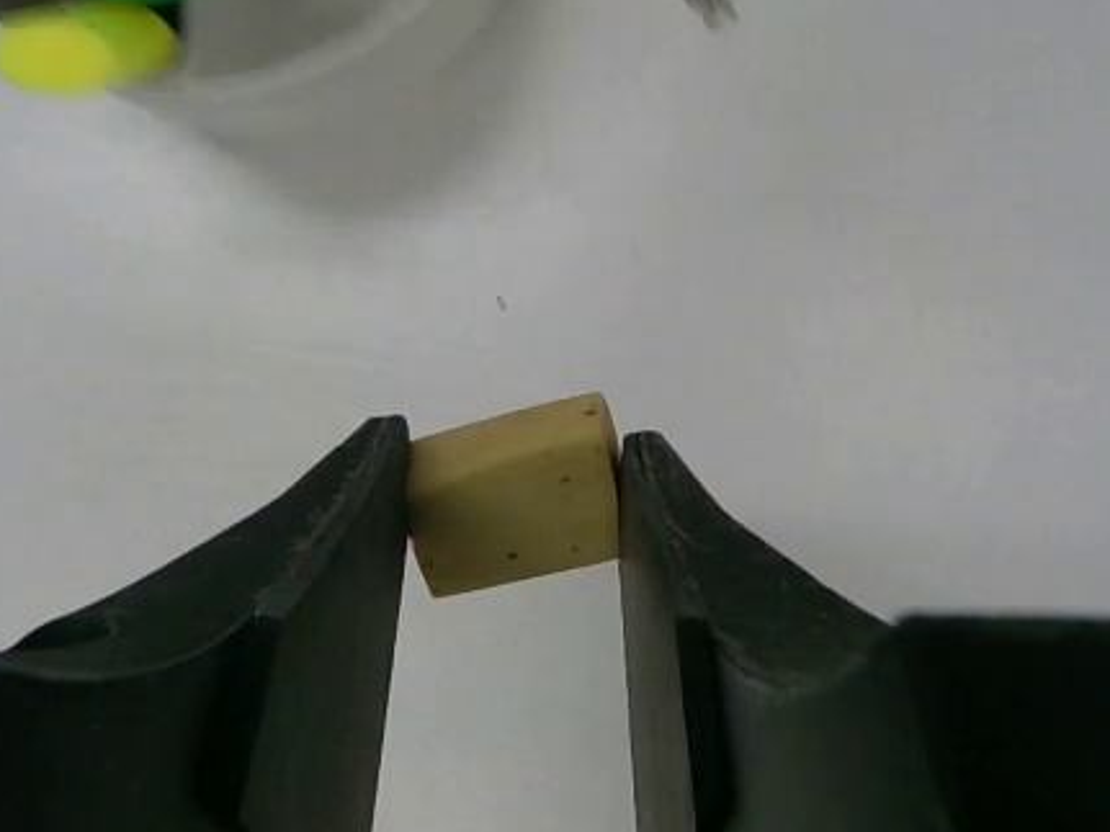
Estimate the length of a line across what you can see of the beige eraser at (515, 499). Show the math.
Real span ~ 2.5 cm
Opposite edges: (498, 415), (533, 579)
Span in pixels = sqrt((533 - 498)**2 + (579 - 415)**2) = 168 px
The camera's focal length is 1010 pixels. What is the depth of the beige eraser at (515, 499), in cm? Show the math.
Depth = focal length * real span / span in pixels = 1010 * 2.5 / 168 = 15.0 cm
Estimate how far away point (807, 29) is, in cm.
31.8
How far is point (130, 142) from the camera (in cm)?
32.3
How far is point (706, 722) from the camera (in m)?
0.066
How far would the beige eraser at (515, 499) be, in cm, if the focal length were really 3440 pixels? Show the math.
Depth = focal length * real span / span in pixels = 3440 * 2.5 / 168 = 51.2 cm
